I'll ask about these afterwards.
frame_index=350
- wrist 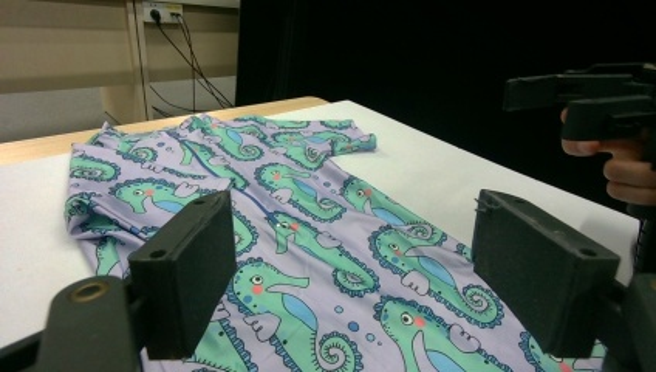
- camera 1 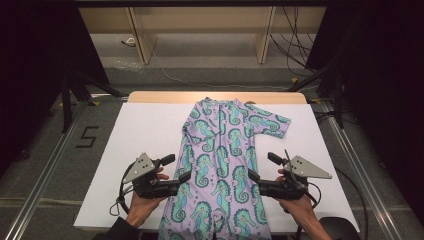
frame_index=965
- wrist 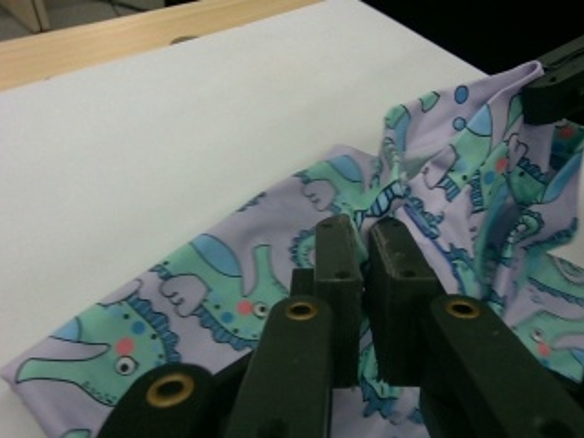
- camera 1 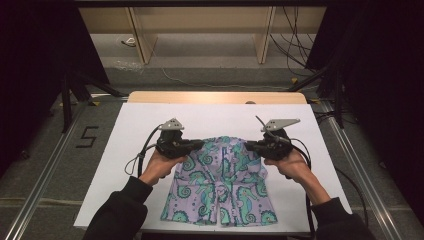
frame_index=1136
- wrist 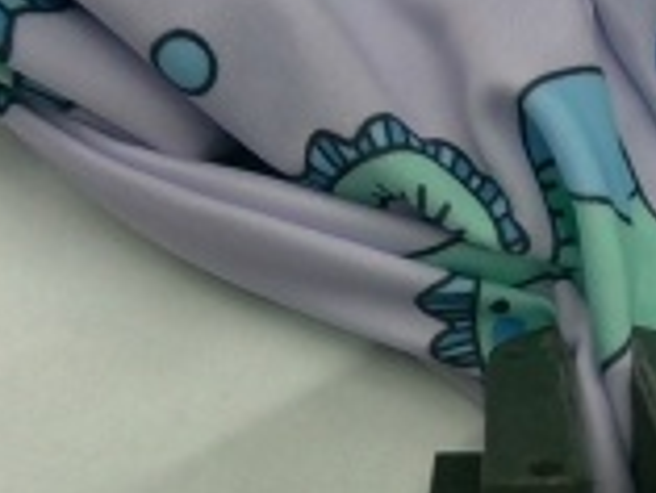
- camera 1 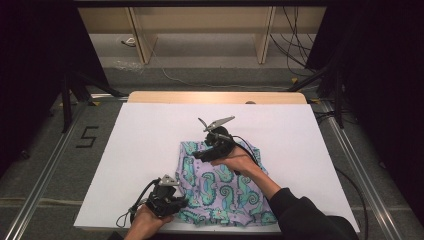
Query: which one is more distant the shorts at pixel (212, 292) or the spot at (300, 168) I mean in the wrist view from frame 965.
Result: Looks like the spot at (300, 168).
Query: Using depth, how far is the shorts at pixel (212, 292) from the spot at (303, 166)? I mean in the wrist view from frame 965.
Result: It comes to 0.4 feet.
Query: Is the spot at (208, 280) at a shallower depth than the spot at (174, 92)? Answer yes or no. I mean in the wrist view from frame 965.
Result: yes
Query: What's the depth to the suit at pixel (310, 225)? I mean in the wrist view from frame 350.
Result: The camera is 1.1 feet from the suit at pixel (310, 225).
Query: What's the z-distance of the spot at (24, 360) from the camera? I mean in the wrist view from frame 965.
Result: I'd say 0.6 feet.
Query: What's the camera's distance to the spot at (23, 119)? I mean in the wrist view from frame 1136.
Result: Looks like 0.3 feet.
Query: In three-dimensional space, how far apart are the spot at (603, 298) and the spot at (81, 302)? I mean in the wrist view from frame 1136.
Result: Somewhere around 0.2 feet.
